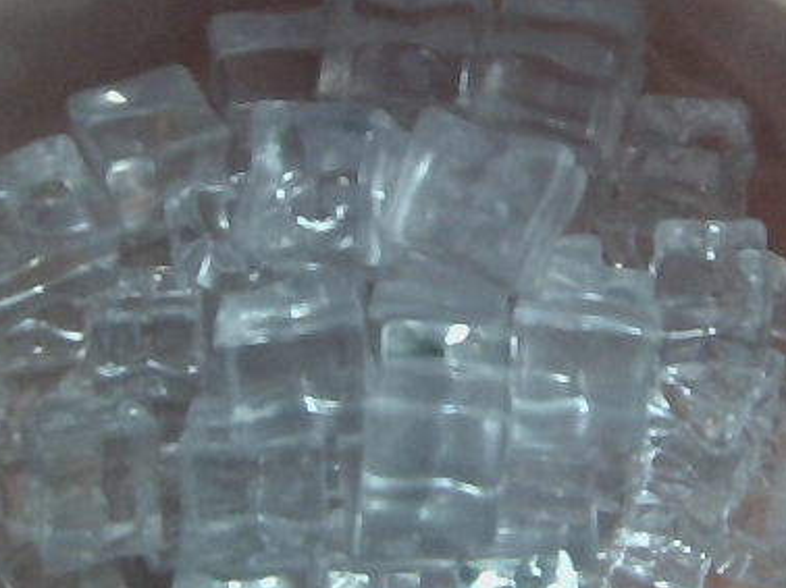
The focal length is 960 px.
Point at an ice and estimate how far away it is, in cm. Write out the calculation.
Location: (406, 28)
Edge pixels: (328, 34), (477, 44)
Span in pixels = sqrt((477 - 328)**2 + (44 - 34)**2) = 149 px
Real span ~ 2.3 cm
Depth = focal length * real span / span in pixels = 960 * 2.3 / 149 = 14.8 cm
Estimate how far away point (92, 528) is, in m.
0.176
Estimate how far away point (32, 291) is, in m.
0.164
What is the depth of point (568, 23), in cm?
14.2
